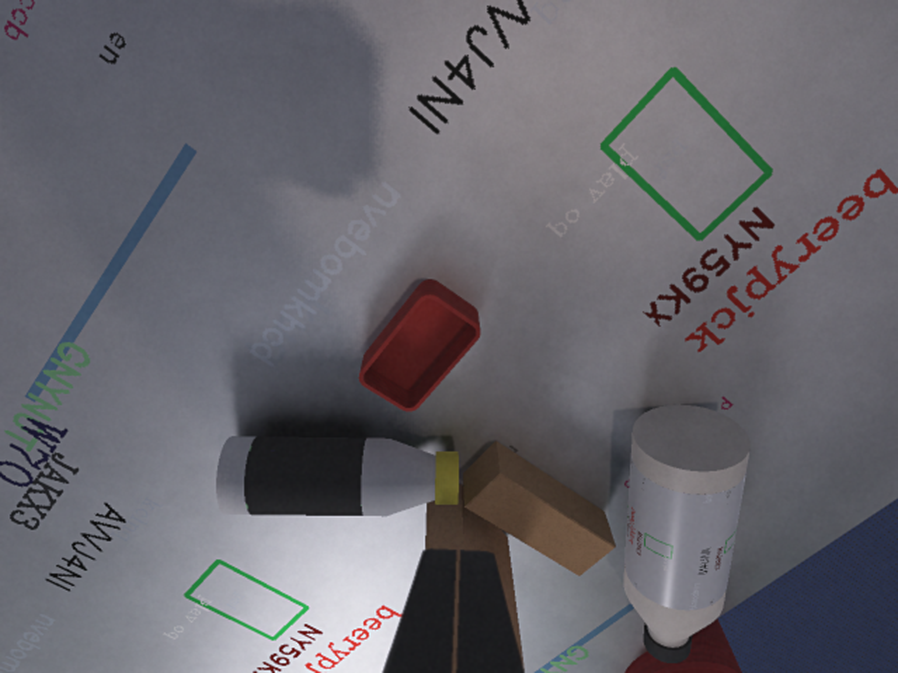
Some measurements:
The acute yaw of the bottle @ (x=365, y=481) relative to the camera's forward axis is 87 deg.
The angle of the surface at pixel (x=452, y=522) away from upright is 0 deg.
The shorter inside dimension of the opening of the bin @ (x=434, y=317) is 33 millimeters.
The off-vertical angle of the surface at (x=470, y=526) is 0 deg.
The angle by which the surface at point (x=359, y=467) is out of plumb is 37 deg.
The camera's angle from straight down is 27 deg.
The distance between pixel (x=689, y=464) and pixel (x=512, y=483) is 95 millimeters.
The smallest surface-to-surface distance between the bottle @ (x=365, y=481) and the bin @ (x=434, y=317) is 25 millimeters.
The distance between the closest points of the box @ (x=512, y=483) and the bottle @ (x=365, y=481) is 4 millimeters.
